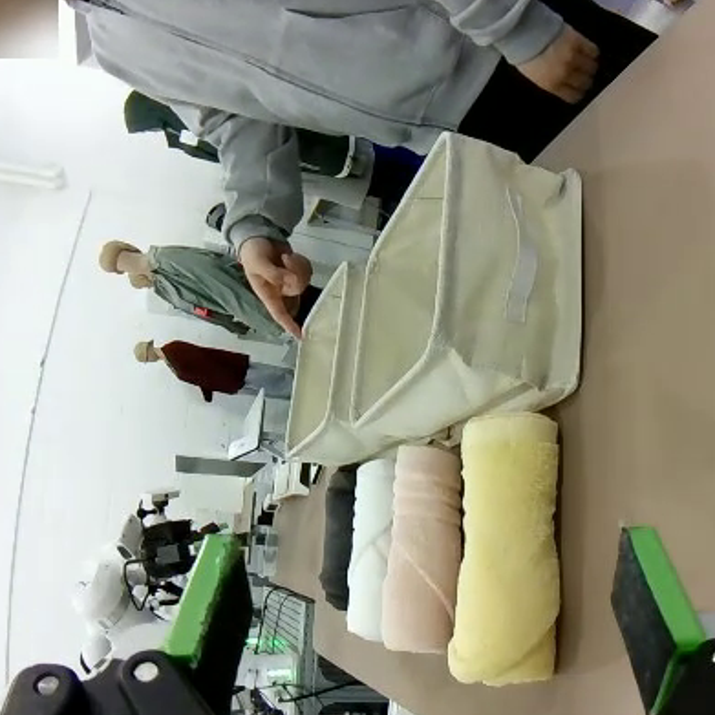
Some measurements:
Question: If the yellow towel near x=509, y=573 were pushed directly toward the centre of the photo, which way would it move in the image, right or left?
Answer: left

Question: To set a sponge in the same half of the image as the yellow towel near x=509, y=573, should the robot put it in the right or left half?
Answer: right

